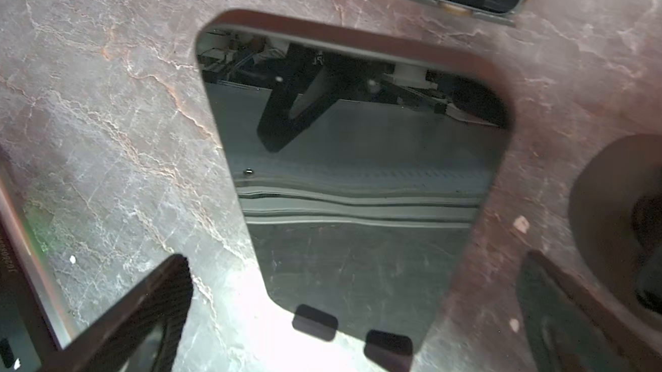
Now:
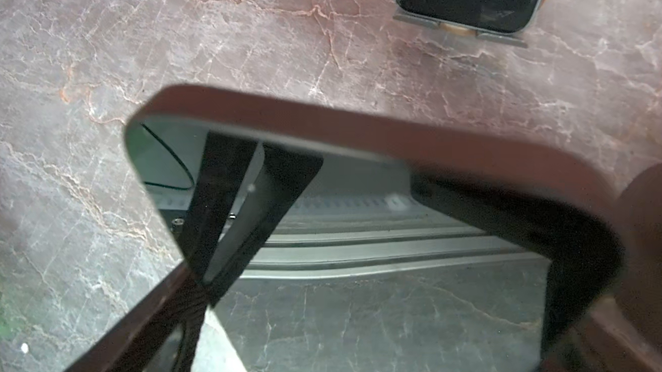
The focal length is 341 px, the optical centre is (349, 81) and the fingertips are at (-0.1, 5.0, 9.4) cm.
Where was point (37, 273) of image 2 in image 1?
[82, 200]
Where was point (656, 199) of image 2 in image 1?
[621, 165]
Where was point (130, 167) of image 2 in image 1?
[162, 117]
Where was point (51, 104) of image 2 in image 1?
[94, 60]
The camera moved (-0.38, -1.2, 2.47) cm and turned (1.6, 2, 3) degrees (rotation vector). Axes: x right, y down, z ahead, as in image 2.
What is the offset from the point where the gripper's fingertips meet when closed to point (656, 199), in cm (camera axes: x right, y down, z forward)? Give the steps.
Match in image 1: (621, 165)
Lens distortion: small
Without the rotation = (621, 165) rotated by (-1.6, -2, -3) degrees = (608, 159)
Parallax in x = 608 - 656 = -48 px
Pixels from centre = 608 - 349 = 259 px
Depth = (focal length * move right - pixels from centre * move ahead) / parallax = (341 * (-0.38) - 259 * 2.47) / (-48) = (-129.58 - 639.73) / (-48) = -769.31 / (-48) = 16.0 cm
Right of the camera ~ 14.5 cm
Down from the camera ~ 5.2 cm
From the fingertips = (right, down, depth) - fingertips = (14.5, 5.2, 16.0) - (-0.1, 5.0, 9.4) = (14.6, 0.2, 6.6) cm
If I closed now, would that point be between the fingertips? no
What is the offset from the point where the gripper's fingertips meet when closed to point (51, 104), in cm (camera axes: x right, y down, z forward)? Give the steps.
Match in image 1: (94, 60)
Lens distortion: small
Without the rotation = (94, 60) rotated by (-1.6, -2, -3) degrees = (75, 83)
Parallax in x = 75 - 51 = 24 px
Pixels from centre = 75 - 349 = -274 px
Depth = (focal length * move right - pixels from centre * move ahead) / parallax = (341 * (-0.38) - (-274) * 2.47) / 24 = (-129.58 - (-676.78)) / 24 = 547.2 / 24 = 22.8 cm
Right of the camera = (x - centre x) * depth / focal length = (51 - 349) * 22.8 / 341 = -19.9 cm
Down from the camera = (y - centre y) * depth / focal length = (104 - 81) * 22.8 / 341 = 1.5 cm
From the fingertips = (right, down, depth) - fingertips = (-19.9, 1.5, 22.8) - (-0.1, 5.0, 9.4) = (-19.8, -3.5, 13.4) cm
If I closed now, would that point be between the fingertips? no
